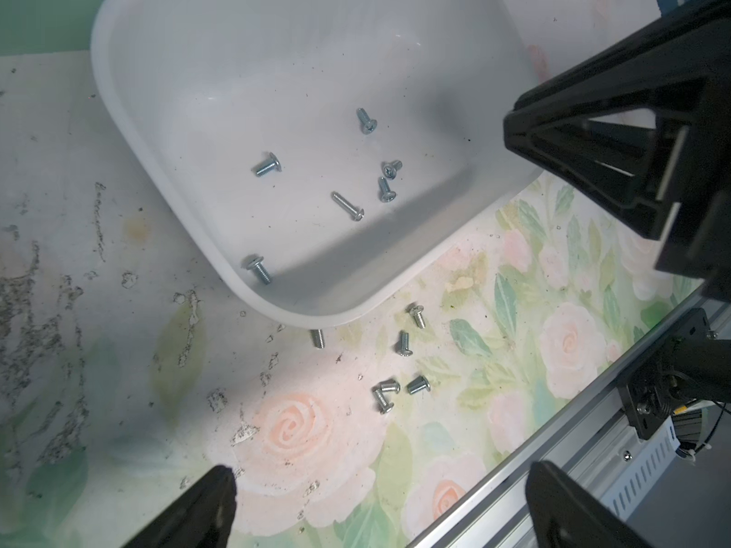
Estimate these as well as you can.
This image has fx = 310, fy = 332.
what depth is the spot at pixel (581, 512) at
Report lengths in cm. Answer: I'd estimate 6.1 cm.
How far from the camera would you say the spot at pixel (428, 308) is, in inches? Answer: The camera is 9.4 in from the spot at pixel (428, 308).
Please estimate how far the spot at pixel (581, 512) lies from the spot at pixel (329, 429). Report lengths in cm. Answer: That's roughly 16.4 cm.
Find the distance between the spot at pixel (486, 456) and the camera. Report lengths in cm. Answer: It's 24.4 cm away.
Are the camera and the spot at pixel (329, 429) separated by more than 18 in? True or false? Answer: False.
